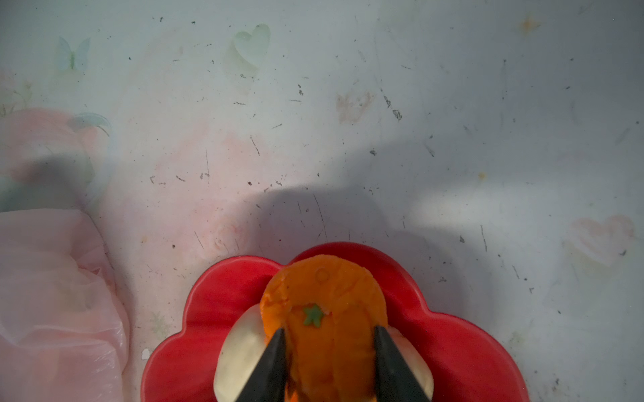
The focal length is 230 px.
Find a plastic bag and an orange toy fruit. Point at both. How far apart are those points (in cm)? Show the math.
Plastic bag: pixel (63, 319), depth ≈ 17.7 cm
Orange toy fruit: pixel (323, 299), depth ≈ 8.8 cm
Gap across the image ≈ 21.0 cm
Depth gap = 17.7 - 8.8 = 8.9 cm
Total distance = √(gap across the image² + depth gap²) = √(21.0² + 8.9²) = 22.8 cm
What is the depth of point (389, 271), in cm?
13.3
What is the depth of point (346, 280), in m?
0.091
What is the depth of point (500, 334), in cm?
16.8
